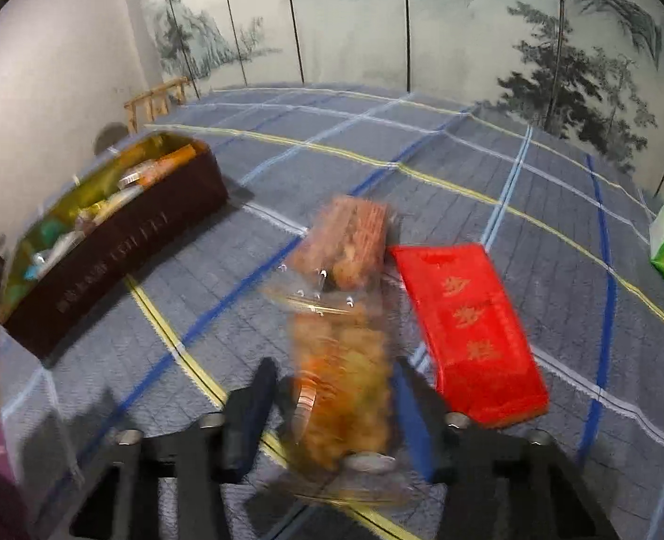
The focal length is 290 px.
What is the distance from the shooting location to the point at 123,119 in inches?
85.19

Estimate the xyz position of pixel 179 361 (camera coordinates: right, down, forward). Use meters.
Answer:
(-0.083, 0.048, 0.135)

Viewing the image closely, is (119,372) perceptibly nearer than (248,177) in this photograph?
Yes

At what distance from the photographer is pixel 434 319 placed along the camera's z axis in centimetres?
12.4

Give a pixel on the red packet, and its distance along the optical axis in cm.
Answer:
[468, 329], 11.9 cm

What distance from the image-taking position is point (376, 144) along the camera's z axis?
0.278m

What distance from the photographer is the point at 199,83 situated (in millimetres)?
1488

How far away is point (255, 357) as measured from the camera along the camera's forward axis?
0.134m

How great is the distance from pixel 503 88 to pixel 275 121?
760mm

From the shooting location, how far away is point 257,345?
139mm

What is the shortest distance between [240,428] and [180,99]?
1544mm

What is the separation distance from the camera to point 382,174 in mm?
234

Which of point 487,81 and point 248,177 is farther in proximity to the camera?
point 487,81

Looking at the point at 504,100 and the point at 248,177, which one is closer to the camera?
the point at 248,177

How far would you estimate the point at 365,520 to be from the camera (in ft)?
0.265

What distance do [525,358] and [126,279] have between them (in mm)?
260

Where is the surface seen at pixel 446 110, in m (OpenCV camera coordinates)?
(0.168, -0.239, 0.360)

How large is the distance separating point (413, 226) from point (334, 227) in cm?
6.0
